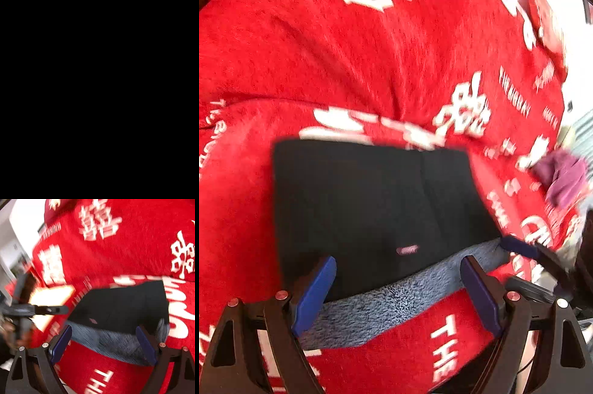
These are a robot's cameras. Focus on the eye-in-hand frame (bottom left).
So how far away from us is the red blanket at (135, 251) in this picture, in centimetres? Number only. 32.1
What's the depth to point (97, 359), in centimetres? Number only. 19.2
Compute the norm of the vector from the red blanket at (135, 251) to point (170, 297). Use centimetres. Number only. 22.3
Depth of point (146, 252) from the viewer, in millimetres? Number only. 299
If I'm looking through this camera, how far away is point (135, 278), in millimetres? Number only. 399
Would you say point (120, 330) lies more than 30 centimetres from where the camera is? No
